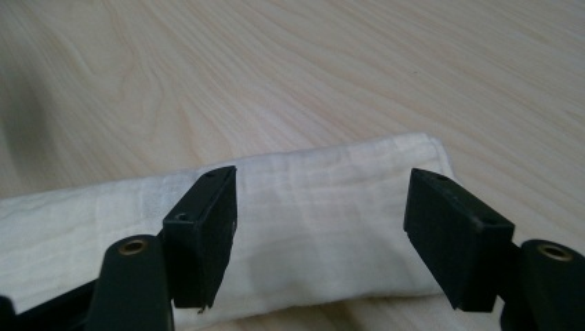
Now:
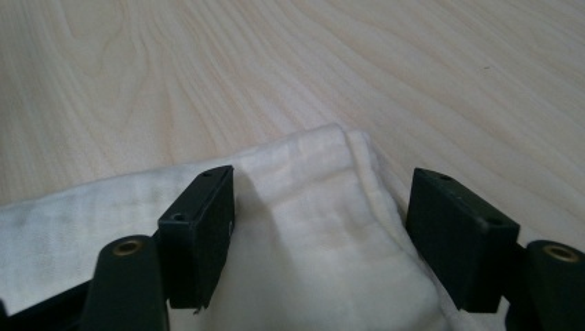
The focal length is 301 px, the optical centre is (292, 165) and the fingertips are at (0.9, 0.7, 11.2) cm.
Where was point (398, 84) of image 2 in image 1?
[356, 88]
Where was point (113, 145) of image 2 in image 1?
[146, 151]
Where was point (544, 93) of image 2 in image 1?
[455, 86]
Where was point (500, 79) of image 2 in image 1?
[425, 79]
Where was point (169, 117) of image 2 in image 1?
[188, 127]
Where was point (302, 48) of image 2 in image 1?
[282, 69]
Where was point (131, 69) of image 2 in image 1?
[149, 95]
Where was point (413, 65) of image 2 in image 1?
[364, 74]
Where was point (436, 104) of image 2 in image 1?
[385, 98]
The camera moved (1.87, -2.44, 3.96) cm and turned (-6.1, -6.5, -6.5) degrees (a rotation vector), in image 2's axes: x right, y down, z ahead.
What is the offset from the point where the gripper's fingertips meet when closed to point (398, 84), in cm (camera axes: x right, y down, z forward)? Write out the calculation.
Match in image 1: (356, 88)
Lens distortion: small
Corrected for the turn = (356, 88) rotated by (6.1, 6.5, 6.5) degrees = (406, 60)
Disparity in y = 60 - 84 = -24 px
Pixels from centre = 60 - 165 = -105 px
Depth = (focal length * move down - pixels from centre * move ahead) / disparity = (301 * (-2.44) - (-105) * 3.96) / (-24) = (-734.44 - (-415.8)) / (-24) = -318.64 / (-24) = 13.3 cm
Right of the camera = (x - centre x) * depth / focal length = (398 - 292) * 13.3 / 301 = 4.7 cm
Down from the camera = (y - centre y) * depth / focal length = (84 - 165) * 13.3 / 301 = -3.6 cm
From the fingertips = (right, down, depth) - fingertips = (4.7, -3.6, 13.3) - (0.9, 0.7, 11.2) = (3.8, -4.3, 2.1) cm
Would closing now pinch that exact spot? no
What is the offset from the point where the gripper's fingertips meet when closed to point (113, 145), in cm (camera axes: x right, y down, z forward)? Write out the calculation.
Match in image 1: (146, 151)
Lens distortion: small
Corrected for the turn = (146, 151) rotated by (6.1, 6.5, 6.5) degrees = (189, 106)
Disparity in x = 189 - 113 = 76 px
Pixels from centre = 189 - 292 = -103 px
Depth = (focal length * move right - pixels from centre * move ahead) / disparity = (301 * 1.87 - (-103) * 3.96) / 76 = (562.87 - (-407.88)) / 76 = 970.75 / 76 = 12.8 cm
Right of the camera = (x - centre x) * depth / focal length = (113 - 292) * 12.8 / 301 = -7.6 cm
Down from the camera = (y - centre y) * depth / focal length = (145 - 165) * 12.8 / 301 = -0.9 cm
From the fingertips = (right, down, depth) - fingertips = (-7.6, -0.9, 12.8) - (0.9, 0.7, 11.2) = (-8.5, -1.6, 1.6) cm
Would closing now pinch that exact spot? no
